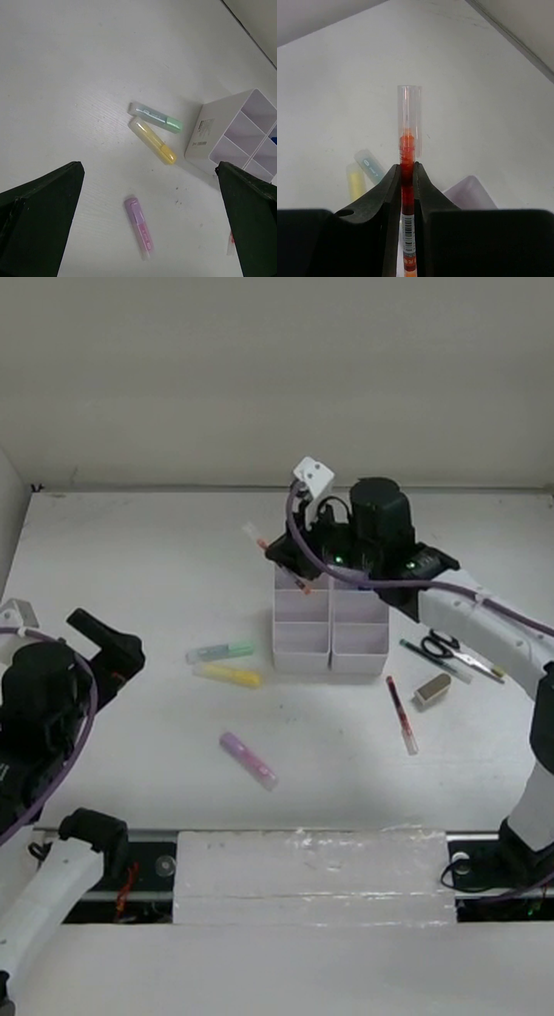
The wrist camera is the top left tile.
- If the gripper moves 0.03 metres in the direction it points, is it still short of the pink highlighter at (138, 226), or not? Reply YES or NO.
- YES
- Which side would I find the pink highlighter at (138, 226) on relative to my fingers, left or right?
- left
